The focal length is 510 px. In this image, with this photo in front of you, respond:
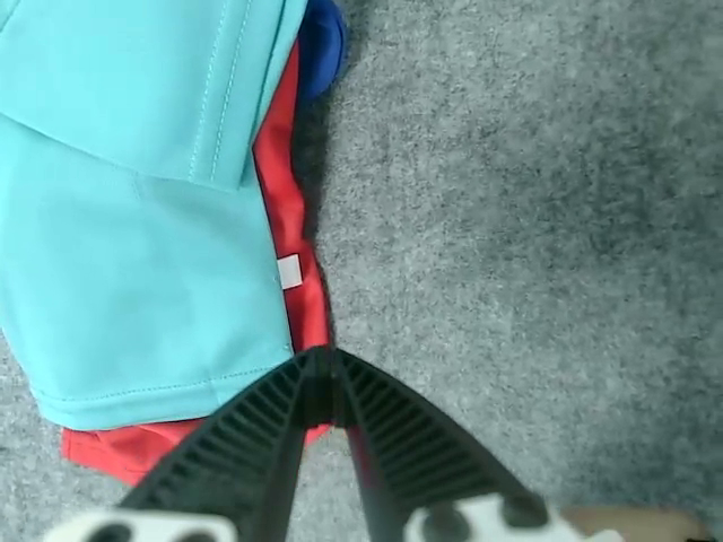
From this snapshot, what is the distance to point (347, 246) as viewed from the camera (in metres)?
0.226

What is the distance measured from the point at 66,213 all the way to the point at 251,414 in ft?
0.424

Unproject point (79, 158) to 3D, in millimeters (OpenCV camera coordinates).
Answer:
(-97, -39, 177)

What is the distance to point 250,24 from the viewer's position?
164mm

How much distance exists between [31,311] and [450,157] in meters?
0.183

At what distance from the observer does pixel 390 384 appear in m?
0.114

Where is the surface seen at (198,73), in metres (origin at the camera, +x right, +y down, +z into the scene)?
(-0.052, -0.064, 0.166)

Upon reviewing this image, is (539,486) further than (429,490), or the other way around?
(539,486)

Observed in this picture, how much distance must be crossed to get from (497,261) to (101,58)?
161mm

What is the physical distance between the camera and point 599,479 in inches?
7.95

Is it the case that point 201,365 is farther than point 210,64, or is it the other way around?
point 201,365

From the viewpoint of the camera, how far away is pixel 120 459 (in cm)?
24.4

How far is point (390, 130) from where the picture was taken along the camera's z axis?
0.219m

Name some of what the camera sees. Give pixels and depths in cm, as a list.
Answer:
- blue shirt [322, 40]: 19.4 cm
- red shirt [288, 202]: 20.6 cm
- teal shirt [125, 225]: 18.6 cm
- small white tag [288, 271]: 21.5 cm

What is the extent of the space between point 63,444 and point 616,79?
1.006ft

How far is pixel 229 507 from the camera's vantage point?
0.259 ft

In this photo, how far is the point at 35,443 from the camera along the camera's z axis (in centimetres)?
27.6

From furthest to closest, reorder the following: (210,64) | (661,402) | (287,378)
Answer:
(661,402) > (210,64) > (287,378)
